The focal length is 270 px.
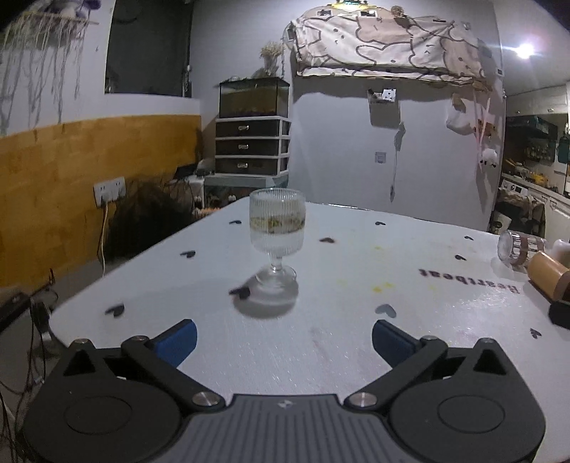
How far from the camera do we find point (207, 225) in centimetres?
55.9

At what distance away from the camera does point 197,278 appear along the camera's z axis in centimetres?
36.4

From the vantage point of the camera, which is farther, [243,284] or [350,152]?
[350,152]

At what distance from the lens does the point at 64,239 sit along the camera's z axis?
695 millimetres

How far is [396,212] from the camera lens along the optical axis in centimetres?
121.3

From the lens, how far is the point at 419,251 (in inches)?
18.50

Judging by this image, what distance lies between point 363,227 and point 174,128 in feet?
3.566

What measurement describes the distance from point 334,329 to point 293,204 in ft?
0.495

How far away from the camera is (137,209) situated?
0.842 meters

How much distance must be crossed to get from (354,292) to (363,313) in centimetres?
4.6

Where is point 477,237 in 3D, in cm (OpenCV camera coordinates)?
(51.7, -6.1, 57.2)

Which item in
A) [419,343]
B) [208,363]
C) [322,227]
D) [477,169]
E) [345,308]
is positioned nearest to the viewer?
[419,343]

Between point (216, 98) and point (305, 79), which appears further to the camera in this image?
point (216, 98)

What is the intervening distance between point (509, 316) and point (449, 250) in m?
0.231

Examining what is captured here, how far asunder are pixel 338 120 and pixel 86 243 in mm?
1211

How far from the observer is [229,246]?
0.466m

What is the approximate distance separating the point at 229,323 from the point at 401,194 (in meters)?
1.155

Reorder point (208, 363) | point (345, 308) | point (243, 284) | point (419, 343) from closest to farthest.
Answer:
point (419, 343)
point (208, 363)
point (345, 308)
point (243, 284)

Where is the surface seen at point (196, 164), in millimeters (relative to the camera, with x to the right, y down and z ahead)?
(-479, -521, 1325)

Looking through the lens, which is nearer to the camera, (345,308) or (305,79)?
(345,308)

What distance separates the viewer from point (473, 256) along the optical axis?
0.460 metres

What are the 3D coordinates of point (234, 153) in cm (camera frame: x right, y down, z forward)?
(-22.7, -48.3, 112.9)

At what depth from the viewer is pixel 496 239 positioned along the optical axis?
562 mm
